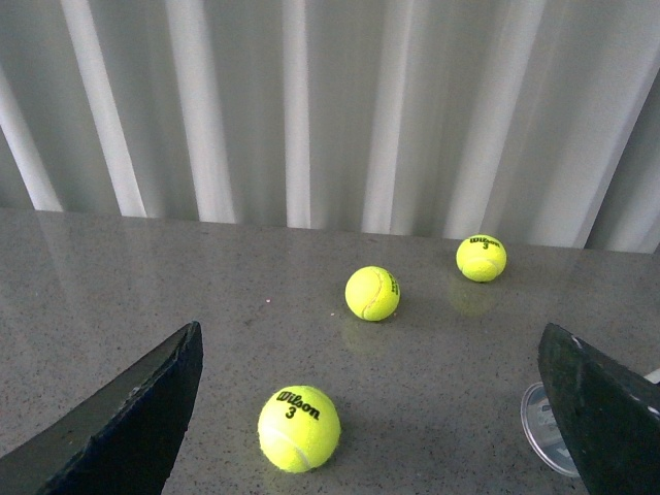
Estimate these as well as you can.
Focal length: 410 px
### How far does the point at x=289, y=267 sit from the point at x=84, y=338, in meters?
0.277 m

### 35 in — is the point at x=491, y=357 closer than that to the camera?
Yes

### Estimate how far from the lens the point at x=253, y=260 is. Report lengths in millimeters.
628 mm

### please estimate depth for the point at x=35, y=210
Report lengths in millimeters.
729 mm

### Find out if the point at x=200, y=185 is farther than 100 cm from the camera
No

